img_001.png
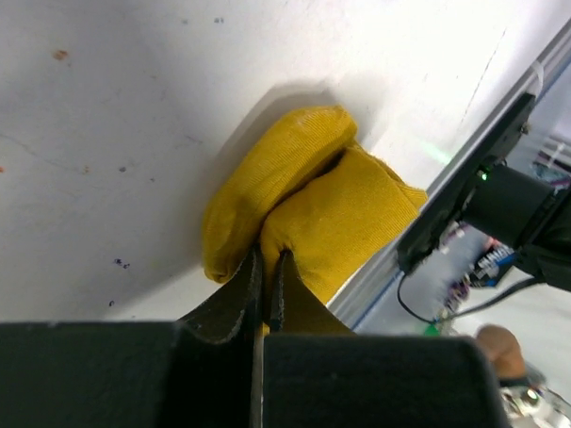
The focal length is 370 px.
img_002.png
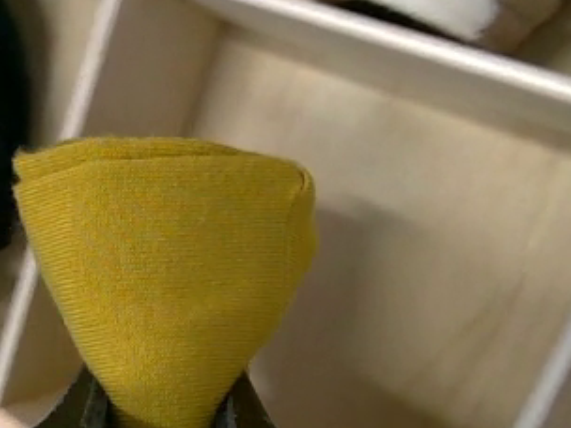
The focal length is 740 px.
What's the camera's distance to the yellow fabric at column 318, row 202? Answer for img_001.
139 mm
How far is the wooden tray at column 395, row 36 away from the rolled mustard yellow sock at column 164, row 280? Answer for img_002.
61 mm
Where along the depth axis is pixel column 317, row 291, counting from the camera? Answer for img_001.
154 mm
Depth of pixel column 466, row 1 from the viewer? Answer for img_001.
179 mm
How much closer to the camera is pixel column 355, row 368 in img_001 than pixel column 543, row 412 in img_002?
92 mm
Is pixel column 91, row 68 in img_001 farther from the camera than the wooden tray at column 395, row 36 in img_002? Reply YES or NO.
NO
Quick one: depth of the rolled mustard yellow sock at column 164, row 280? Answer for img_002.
107 mm
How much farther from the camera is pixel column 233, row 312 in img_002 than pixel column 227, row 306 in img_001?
22 mm
